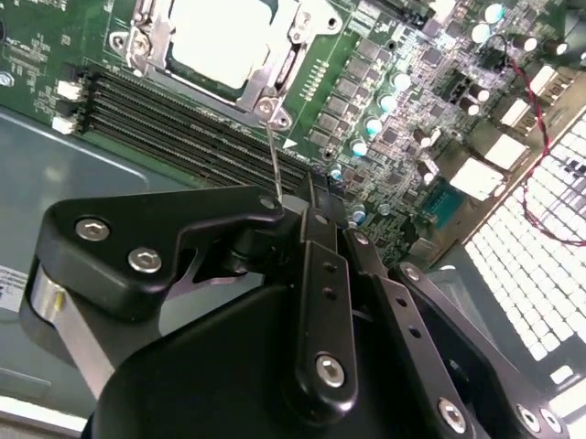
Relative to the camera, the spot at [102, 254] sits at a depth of 7 cm.
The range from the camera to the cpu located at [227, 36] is 18 cm.
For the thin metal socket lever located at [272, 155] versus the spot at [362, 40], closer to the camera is the spot at [362, 40].
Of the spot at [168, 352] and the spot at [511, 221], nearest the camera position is the spot at [168, 352].
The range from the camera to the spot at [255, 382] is 6 cm.
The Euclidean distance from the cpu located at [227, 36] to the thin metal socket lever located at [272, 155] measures 7 cm.
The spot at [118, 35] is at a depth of 18 cm.
